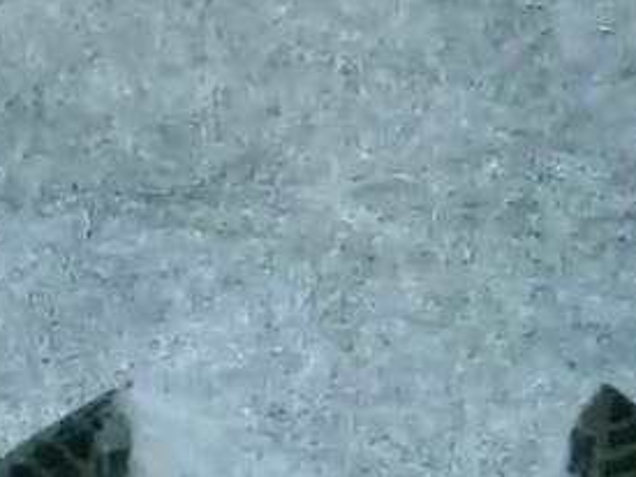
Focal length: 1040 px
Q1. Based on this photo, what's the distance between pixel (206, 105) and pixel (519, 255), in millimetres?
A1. 76 millimetres.

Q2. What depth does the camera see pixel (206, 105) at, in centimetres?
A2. 23.8 centimetres.

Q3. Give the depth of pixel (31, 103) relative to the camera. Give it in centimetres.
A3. 24.6 centimetres.

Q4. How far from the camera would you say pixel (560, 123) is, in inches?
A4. 8.9 inches.

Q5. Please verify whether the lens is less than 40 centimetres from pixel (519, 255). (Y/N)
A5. Y.

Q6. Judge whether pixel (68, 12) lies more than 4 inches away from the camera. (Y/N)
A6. Y.

